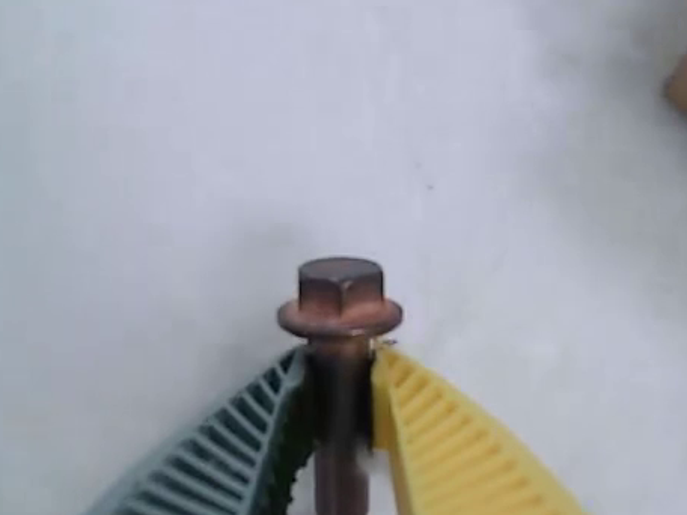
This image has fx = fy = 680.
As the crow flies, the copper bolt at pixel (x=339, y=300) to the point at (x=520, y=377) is 5 centimetres.
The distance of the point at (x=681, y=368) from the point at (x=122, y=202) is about 12 centimetres.
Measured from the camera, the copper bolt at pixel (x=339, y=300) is 11 centimetres away.
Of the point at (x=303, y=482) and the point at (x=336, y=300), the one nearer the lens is the point at (x=336, y=300).
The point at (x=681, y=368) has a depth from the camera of 14 centimetres.
